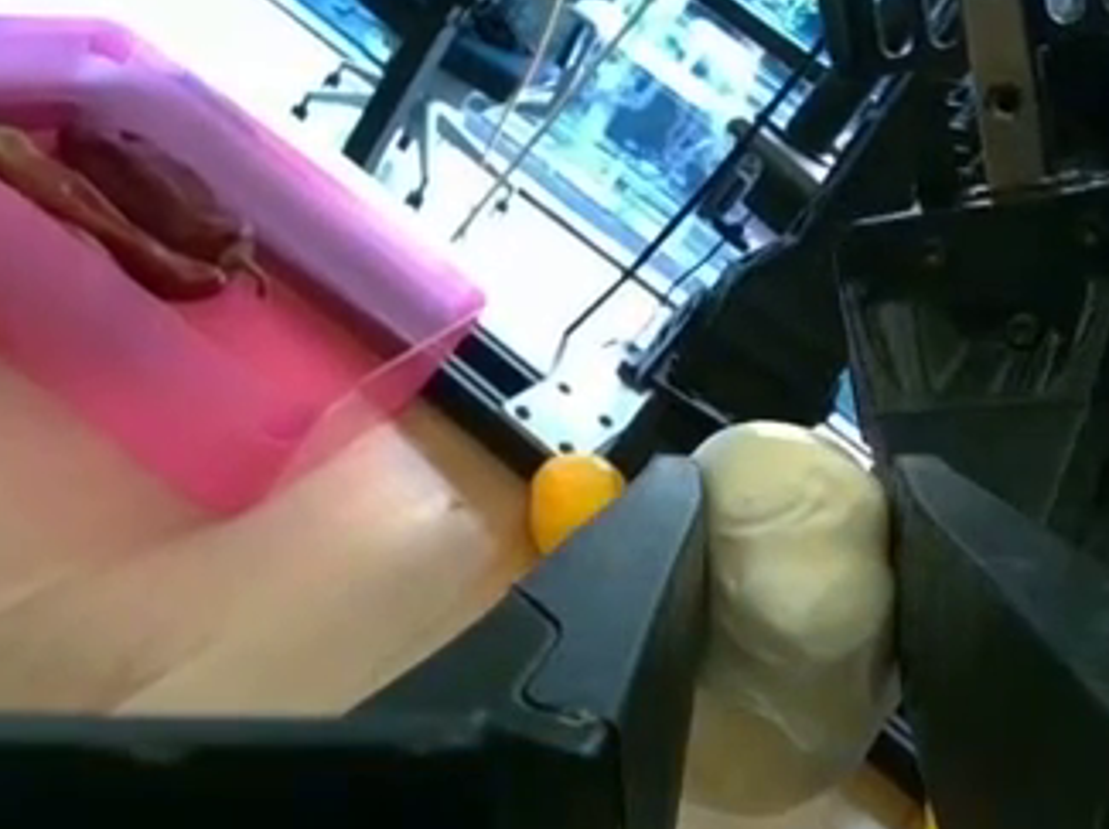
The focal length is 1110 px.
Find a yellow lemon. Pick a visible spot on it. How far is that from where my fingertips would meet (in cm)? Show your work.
Where the fingertips would meet: pixel (787, 524), depth ≈ 11.0 cm
Yellow lemon: pixel (574, 486), depth ≈ 52.8 cm
Ahead = object depth - fingertip depth = 52.8 - 11.0 = 41.8 cm
Right of the fingertips ≈ -6.3 cm
Down from the fingertips ≈ 5.5 cm
Straight-line distance = √(ahead² + right² + down²) = √(41.8² + (-6.3)² + 5.5²) = 42.6 cm
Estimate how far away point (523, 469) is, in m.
0.58
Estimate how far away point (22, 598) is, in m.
0.35
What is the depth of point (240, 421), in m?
0.41
